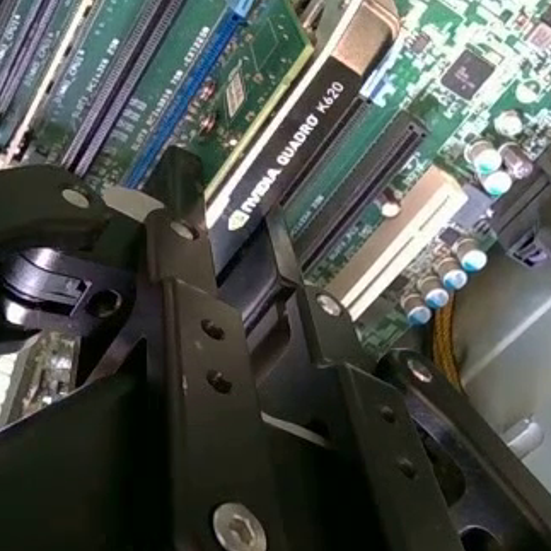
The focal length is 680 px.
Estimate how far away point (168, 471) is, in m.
0.066
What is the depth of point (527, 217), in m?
0.200
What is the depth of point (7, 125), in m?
0.203
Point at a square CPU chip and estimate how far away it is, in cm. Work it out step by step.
Location: (469, 70)
Opposite edges: (454, 93), (481, 56)
Size in pixels = sqrt((481 - 454)^2 + (93 - 56)^2) = 46 px
Physical size ≈ 1.2 cm
Depth = focal length * physical size / size in pixels = 680 * 1.2 / 46 = 17.7 cm
